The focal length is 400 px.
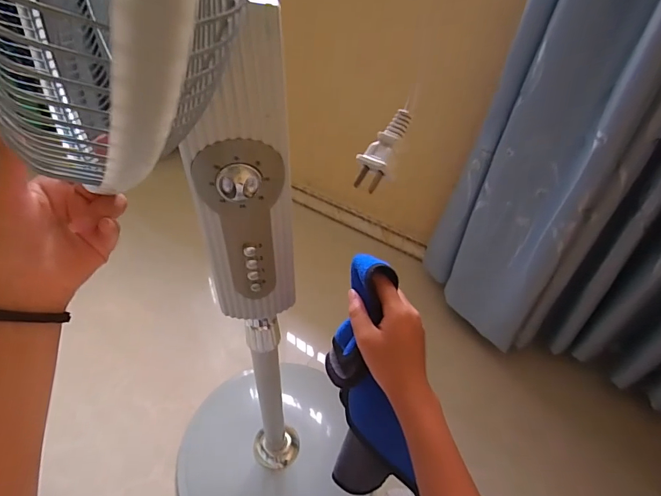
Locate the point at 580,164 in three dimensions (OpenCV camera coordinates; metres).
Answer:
(0.449, -0.151, 0.752)

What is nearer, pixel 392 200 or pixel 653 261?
pixel 653 261

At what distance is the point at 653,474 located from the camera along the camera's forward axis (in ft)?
2.85

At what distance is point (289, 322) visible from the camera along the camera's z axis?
156.8 centimetres

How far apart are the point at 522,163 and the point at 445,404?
70.2 cm

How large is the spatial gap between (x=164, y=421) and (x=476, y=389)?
80.4 cm

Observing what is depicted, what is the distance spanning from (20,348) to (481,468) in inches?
42.69

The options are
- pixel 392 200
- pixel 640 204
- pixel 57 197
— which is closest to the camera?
pixel 57 197

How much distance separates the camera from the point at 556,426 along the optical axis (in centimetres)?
94.2

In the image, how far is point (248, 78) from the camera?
12.41 inches

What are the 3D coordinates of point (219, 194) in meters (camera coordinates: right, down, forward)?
(-0.103, -0.050, 0.369)

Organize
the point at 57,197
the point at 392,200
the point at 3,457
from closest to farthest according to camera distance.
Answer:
1. the point at 3,457
2. the point at 57,197
3. the point at 392,200

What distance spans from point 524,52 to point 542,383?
29.20 inches

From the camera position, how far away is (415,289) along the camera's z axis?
1.31 m

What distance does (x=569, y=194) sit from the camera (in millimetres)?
776

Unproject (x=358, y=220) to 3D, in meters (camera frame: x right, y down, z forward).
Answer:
(0.095, -0.096, 1.417)

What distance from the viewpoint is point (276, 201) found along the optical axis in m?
0.40

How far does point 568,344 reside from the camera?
102.3cm

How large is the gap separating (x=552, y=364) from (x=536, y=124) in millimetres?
591

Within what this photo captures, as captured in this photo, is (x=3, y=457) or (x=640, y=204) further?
(x=640, y=204)

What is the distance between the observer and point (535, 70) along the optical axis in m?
0.78

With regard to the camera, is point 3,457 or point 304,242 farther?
point 304,242

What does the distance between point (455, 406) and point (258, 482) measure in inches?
24.13
